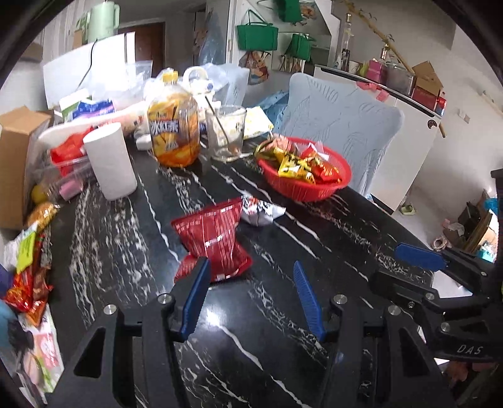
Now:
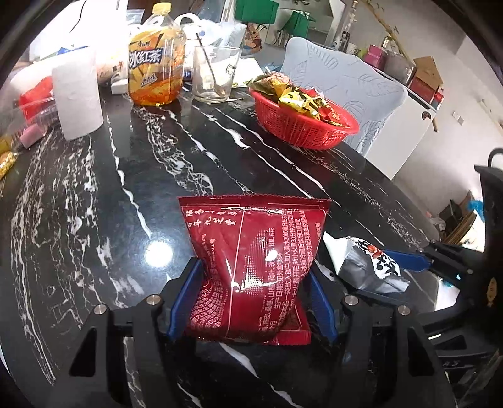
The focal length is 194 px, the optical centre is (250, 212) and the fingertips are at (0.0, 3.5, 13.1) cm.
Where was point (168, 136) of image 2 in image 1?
[196, 202]
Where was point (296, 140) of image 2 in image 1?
[297, 197]
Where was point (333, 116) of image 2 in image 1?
[325, 174]
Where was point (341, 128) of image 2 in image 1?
[333, 184]
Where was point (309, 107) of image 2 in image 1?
[304, 172]
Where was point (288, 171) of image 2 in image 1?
[290, 226]
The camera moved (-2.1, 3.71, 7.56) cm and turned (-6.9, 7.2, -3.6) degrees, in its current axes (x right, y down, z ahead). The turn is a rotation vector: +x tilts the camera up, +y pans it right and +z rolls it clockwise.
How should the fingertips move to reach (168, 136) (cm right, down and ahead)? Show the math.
Same point in image 1: (196, 202)
Lens distortion: too large to triangulate
Depth ≈ 21.8 cm
Right of the camera ≈ -10.5 cm
Down from the camera ≈ -9.7 cm
From the fingertips = (right, down, depth) - fingertips = (-10.5, -9.7, 21.8) - (0.0, 3.5, 13.1) = (-10.5, -13.2, 8.7) cm
Is that point where the fingertips would close? no
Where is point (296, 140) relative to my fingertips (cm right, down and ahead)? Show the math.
Same point in image 1: (297, 197)
Lens distortion: too large to triangulate
Depth ≈ 24.0 cm
Right of the camera ≈ 6.0 cm
Down from the camera ≈ -9.6 cm
From the fingertips = (right, down, depth) - fingertips = (6.0, -9.6, 24.0) - (0.0, 3.5, 13.1) = (6.0, -13.1, 10.9) cm
Is that point where the fingertips would close? no
